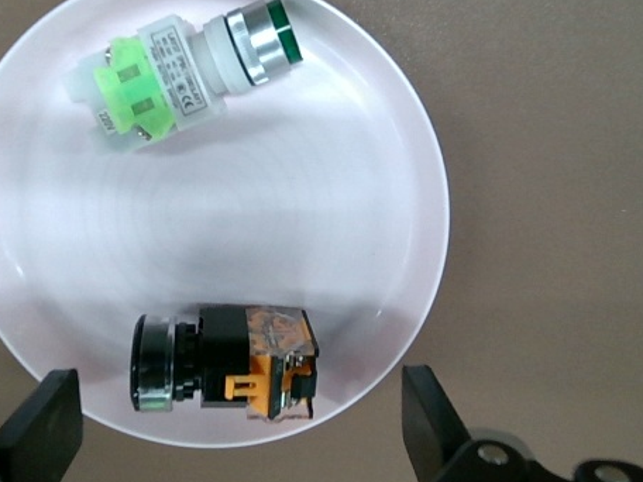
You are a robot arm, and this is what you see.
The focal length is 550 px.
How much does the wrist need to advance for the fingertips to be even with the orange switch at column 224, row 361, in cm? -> Approx. 3.0 centimeters.
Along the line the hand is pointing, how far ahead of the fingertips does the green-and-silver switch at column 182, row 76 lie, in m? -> 0.028 meters along the approach axis.
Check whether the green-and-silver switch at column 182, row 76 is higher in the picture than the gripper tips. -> Yes.
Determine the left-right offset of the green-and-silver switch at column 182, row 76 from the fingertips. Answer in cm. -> That's 2.0 centimeters left.
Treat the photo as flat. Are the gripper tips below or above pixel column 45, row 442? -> The gripper tips appear above pixel column 45, row 442 in the photo.
